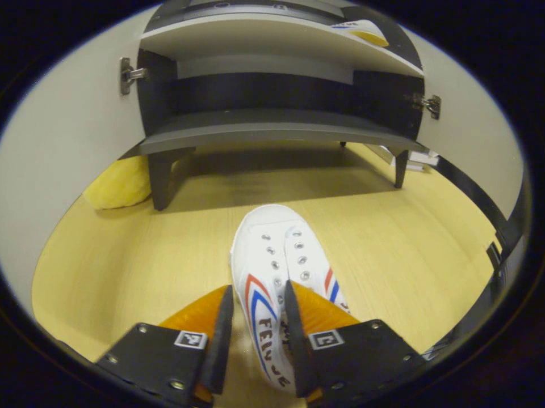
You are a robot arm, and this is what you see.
Point column 341, row 130 and point column 211, row 189: which of them is farther from the lens?
Answer:
point column 211, row 189
Point column 123, row 156 and point column 126, row 228: which of them is farther from the lens?
Answer:
point column 126, row 228
Point column 268, row 224 and point column 340, row 189: which of them is farther from the lens?
Answer:
point column 340, row 189
Q: distance between the floor at pixel column 206, row 253 and point column 134, row 154?
Answer:
16.7 centimetres
In this picture, how far from the camera is the floor at pixel column 206, row 253?
Answer:
20.3 centimetres
Guess how far point column 134, row 154 is from the lens.
Answer:
16.5 centimetres
Estimate the real-world distance between point column 211, row 189 and point column 341, row 130.
Answer:
23.4 centimetres
